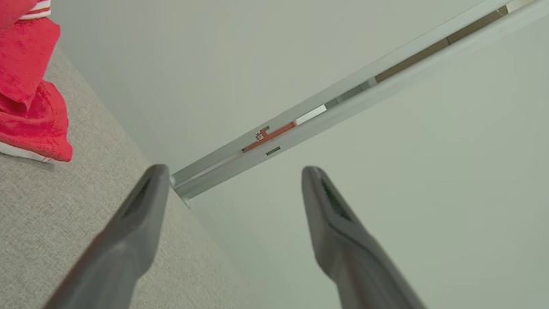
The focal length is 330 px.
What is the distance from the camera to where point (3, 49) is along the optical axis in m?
0.212

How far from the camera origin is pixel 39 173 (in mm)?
238

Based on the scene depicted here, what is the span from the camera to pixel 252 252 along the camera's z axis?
87.4cm

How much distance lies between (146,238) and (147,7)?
662 mm

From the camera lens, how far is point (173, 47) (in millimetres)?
658

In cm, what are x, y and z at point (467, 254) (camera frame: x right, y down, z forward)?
(50.7, 26.6, 94.8)

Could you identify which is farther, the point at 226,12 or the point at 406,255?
the point at 406,255

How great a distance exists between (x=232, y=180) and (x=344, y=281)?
2.368 feet

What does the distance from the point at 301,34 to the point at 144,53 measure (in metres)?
0.323

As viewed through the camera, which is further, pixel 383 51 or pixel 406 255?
pixel 406 255

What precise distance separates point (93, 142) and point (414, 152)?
700 mm

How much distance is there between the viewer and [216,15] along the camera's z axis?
2.120 feet

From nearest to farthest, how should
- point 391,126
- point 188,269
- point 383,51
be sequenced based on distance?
point 188,269 → point 383,51 → point 391,126

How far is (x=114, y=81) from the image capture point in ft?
2.191

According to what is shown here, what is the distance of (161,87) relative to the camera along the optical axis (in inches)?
27.06

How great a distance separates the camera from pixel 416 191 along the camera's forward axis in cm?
85.4

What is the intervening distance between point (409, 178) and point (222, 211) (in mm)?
453

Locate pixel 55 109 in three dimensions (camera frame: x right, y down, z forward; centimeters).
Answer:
(-18.4, -3.8, 25.6)

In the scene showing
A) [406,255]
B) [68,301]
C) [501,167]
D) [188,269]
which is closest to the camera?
[68,301]

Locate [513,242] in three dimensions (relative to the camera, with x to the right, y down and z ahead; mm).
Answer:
(622, 232, 948)

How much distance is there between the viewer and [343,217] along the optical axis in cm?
9.0

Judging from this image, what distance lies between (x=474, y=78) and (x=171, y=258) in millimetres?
723

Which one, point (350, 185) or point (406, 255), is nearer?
point (350, 185)
